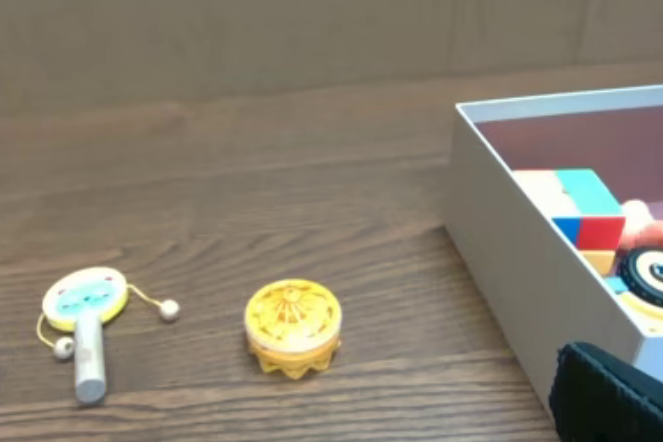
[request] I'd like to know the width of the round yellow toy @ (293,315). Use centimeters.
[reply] 5cm
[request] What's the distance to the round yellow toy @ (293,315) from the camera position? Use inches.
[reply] 12in
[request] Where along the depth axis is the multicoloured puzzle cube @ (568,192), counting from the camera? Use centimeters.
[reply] 34cm
